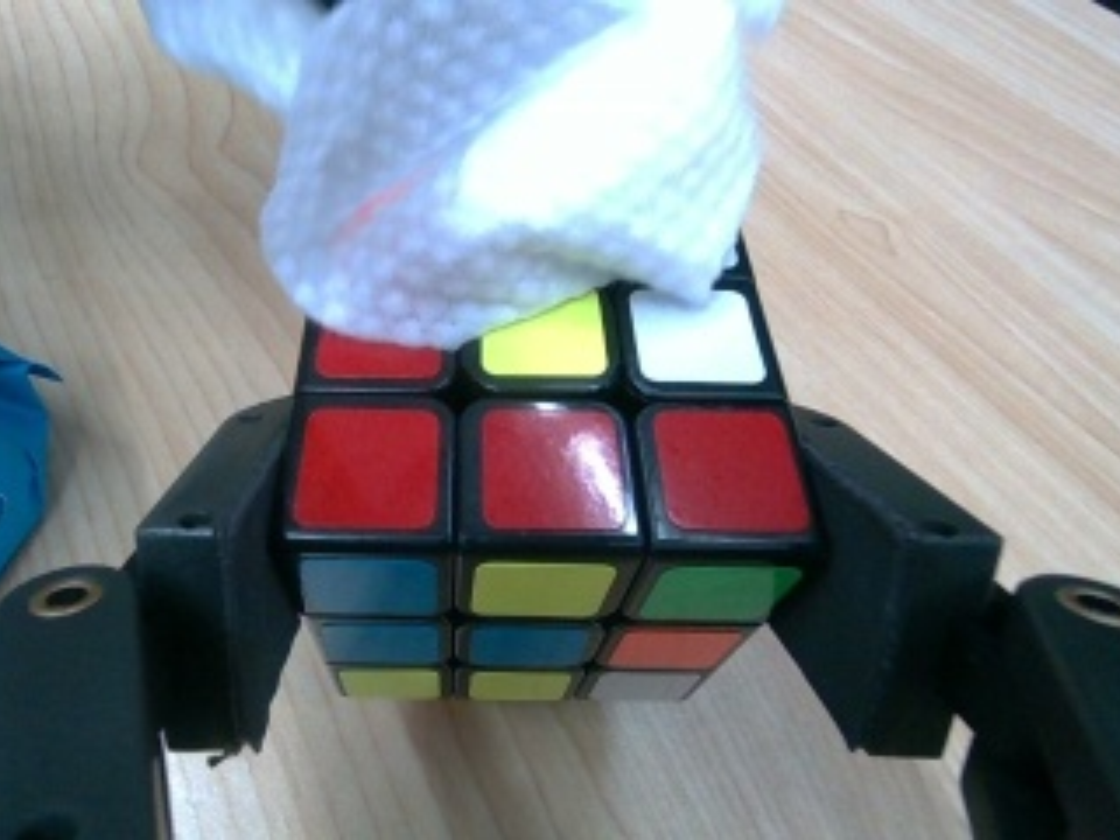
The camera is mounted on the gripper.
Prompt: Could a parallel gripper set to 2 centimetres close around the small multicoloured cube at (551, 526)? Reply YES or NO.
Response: NO

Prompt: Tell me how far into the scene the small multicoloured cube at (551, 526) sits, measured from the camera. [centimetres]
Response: 6.8 centimetres

